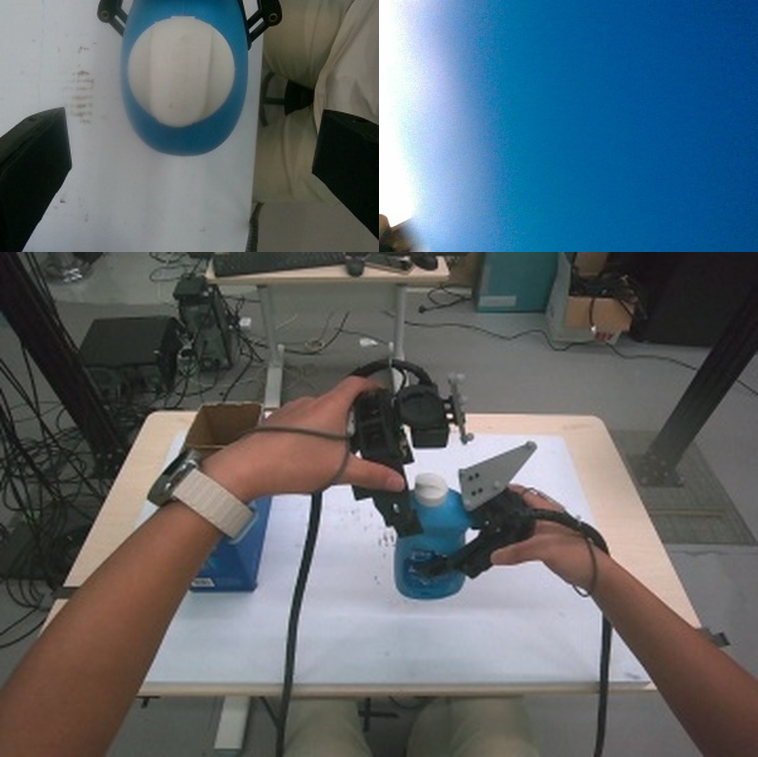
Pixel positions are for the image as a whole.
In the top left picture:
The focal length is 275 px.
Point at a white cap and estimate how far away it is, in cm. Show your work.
Location: (180, 72)
Endpoints: (143, 32), (218, 107)
Size in the image = sqrt((218 - 143)**2 + (107 - 32)**2) = 106 px
True size ~ 3.7 cm
Distance from the camera = focal length * true size / size in the image = 275 * 3.7 / 106 = 9.6 cm
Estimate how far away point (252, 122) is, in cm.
36.2
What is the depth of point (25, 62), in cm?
37.6
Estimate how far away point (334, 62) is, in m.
0.44
